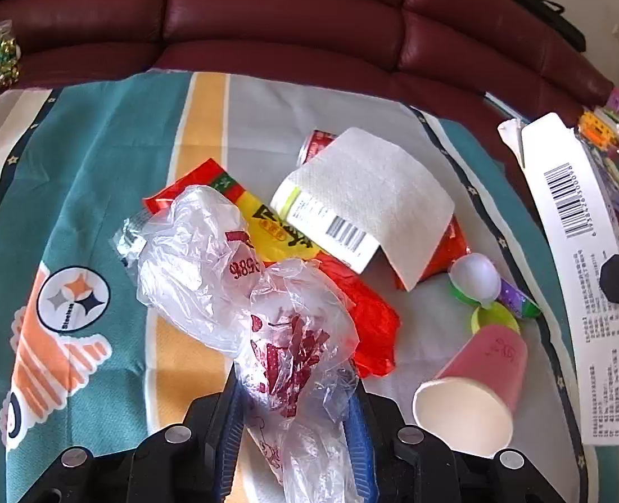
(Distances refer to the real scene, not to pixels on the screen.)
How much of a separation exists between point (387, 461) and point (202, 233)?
88 mm

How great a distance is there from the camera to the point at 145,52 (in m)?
0.71

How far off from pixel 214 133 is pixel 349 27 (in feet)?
2.57

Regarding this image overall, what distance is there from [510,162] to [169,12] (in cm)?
99.1

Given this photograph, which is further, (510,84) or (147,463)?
(510,84)

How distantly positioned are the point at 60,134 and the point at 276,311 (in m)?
0.46

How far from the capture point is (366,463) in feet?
0.23

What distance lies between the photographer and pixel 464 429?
0.523ft

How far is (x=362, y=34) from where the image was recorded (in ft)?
2.97

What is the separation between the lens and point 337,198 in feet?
0.87

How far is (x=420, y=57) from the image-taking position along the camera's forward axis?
97.8 centimetres

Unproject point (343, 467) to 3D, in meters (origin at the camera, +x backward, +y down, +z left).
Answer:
(-0.092, 0.066, -0.012)

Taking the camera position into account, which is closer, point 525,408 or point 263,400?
point 263,400

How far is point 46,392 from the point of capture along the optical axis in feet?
0.53

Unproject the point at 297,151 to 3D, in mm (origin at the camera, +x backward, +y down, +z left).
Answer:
(-386, -115, 13)

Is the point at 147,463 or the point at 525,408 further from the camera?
the point at 525,408

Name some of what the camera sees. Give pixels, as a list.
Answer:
- crumpled clear plastic bag (301, 369)
- pink paper cup (475, 386)

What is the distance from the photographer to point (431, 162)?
1.486 feet
